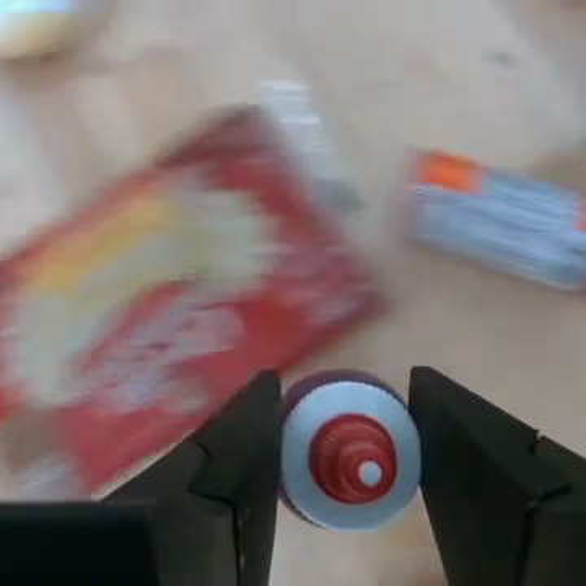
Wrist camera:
**Sweeping the red cap at pixel 352,445 farther from the orange-capped bottle at pixel 547,235: fingers go on which side of the red cap at pixel 352,445, right or left, in the camera view?**
Right.

**Shove the red packet at pixel 196,279 toward the red cap at pixel 352,445: does it go right or left in this picture?**
Right.

**In top-left-origin pixel coordinates, is the y of the red cap at pixel 352,445 minus the y of the orange-capped bottle at pixel 547,235 negative or positive?**
Positive.

**After turning the image 90 degrees counterclockwise, is the orange-capped bottle at pixel 547,235 below or above the red packet at pixel 196,279?**
Above.

